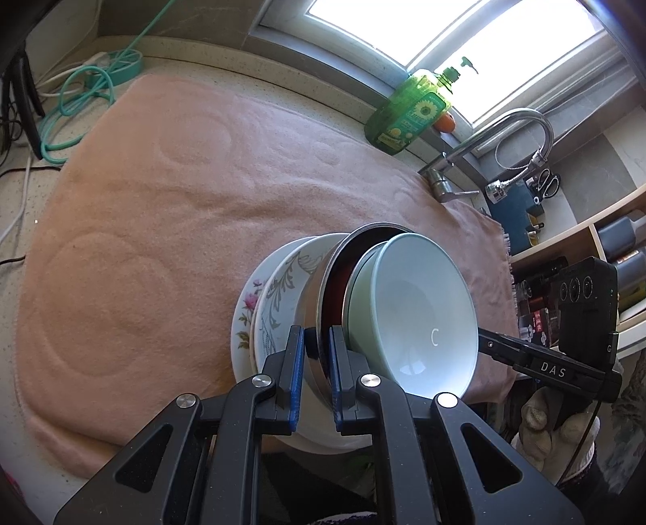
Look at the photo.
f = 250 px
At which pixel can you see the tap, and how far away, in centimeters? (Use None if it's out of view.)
(x=482, y=135), 32.8 centimeters
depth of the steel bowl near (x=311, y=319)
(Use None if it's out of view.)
By my estimate, the steel bowl near (x=311, y=319) is 12.1 centimeters from the camera.
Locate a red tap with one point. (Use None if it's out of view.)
None
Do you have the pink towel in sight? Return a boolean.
true
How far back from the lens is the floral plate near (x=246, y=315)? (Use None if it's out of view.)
Seen from the camera, the floral plate near (x=246, y=315) lies at a depth of 17.1 centimeters.
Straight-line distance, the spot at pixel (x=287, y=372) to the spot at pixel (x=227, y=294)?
The spot at pixel (x=287, y=372) and the spot at pixel (x=227, y=294) sit about 12.6 centimeters from each other.
